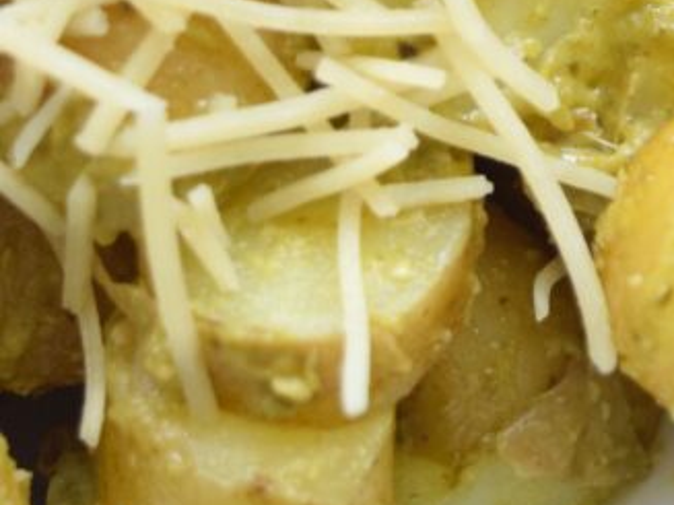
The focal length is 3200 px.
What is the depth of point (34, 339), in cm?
35.4
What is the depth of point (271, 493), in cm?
33.5
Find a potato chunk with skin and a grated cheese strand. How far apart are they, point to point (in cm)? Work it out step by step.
Potato chunk with skin: pixel (512, 431), depth: about 35.6 cm
Grated cheese strand: pixel (547, 205), depth: about 34.1 cm
Offset in the image plane: about 2.7 cm
Depth offset = 35.6 - 34.1 = 1.5 cm
Total distance = sqrt(offset in the image plane^2 + depth offset^2) = sqrt(2.7^2 + 1.5^2) = 3.1 cm
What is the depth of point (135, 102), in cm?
32.6
